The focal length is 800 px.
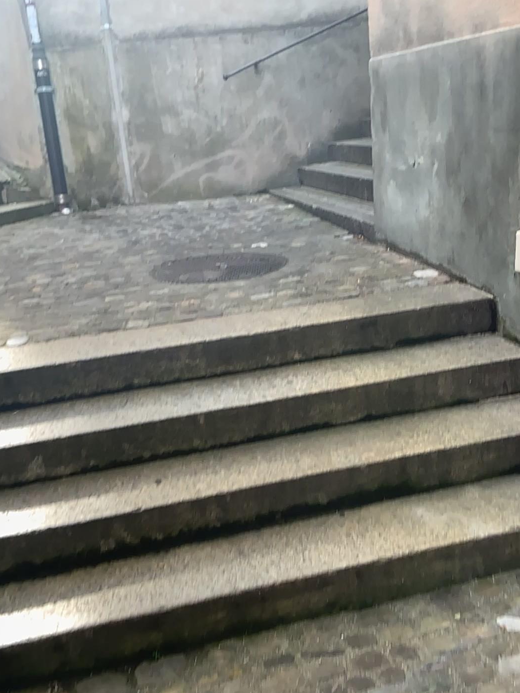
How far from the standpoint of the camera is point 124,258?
436 cm

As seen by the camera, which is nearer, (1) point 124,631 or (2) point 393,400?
(1) point 124,631

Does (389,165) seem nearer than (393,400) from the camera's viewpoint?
No

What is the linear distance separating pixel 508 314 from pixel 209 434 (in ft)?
4.28

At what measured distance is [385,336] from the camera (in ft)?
10.2

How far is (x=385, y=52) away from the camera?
392 cm

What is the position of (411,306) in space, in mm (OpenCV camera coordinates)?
(607, -158, 3176)

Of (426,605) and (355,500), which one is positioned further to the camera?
(355,500)

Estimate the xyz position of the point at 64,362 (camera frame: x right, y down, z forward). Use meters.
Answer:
(-0.71, 0.06, 2.91)

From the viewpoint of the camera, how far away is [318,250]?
4.05m

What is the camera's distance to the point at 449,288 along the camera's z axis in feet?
10.9

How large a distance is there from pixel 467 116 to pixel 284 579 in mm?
2026

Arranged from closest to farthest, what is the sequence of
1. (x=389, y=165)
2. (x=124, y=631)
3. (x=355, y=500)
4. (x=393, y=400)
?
(x=124, y=631) → (x=355, y=500) → (x=393, y=400) → (x=389, y=165)

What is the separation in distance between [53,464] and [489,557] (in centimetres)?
143

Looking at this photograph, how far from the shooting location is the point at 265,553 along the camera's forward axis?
239cm

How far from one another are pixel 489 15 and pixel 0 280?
8.73ft

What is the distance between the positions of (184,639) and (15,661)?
45 centimetres

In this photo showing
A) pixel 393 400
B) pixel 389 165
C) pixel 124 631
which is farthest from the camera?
pixel 389 165

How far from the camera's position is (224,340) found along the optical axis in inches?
118

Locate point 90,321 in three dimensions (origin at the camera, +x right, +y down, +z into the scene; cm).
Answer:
(-67, -10, 317)

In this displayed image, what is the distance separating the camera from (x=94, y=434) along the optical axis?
8.91 feet

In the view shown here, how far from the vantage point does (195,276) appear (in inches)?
148

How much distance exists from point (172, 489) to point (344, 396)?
0.71m
